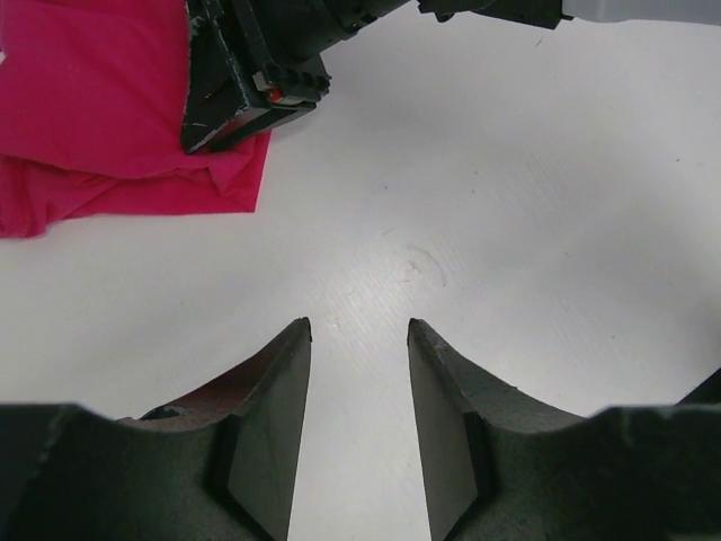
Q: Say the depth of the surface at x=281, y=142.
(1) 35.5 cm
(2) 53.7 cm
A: 1
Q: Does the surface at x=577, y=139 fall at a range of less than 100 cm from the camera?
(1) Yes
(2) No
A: 1
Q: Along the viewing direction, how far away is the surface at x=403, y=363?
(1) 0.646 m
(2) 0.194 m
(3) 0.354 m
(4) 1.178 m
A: 3
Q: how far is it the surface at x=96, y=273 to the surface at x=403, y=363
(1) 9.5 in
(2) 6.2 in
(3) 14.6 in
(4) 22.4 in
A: 1
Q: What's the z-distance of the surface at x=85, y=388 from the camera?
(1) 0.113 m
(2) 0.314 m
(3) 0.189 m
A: 2
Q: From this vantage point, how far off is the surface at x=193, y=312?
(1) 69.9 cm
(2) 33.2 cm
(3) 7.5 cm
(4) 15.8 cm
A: 2
